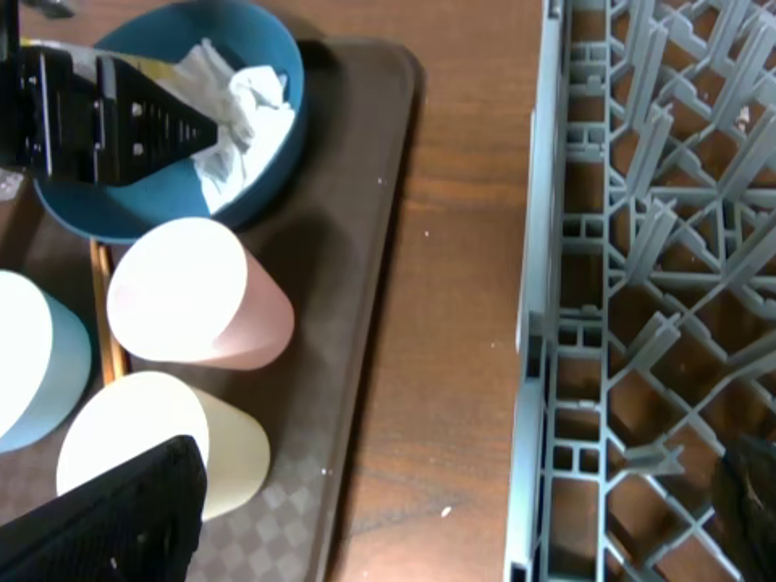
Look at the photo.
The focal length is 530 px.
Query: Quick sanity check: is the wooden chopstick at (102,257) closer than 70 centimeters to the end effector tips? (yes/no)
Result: yes
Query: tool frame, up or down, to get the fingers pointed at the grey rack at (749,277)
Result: down
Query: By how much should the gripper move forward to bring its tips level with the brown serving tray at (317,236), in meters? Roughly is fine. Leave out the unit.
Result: 0.27
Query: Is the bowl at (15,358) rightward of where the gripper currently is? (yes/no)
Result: no
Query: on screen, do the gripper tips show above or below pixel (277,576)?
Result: above
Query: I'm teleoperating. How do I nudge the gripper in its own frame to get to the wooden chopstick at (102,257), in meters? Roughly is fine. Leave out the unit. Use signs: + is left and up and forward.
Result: +0.25, -0.07, +0.28
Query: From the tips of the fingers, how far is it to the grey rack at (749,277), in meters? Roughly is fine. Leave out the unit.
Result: 0.25
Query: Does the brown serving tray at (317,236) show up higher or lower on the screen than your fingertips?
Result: higher
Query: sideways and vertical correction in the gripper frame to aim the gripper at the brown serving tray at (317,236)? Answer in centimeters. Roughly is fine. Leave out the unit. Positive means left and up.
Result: +9, -5
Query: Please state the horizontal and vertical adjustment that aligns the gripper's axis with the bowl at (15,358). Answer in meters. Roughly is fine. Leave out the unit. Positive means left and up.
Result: +0.30, -0.12
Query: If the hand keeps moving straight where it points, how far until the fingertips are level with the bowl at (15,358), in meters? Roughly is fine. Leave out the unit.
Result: 0.23
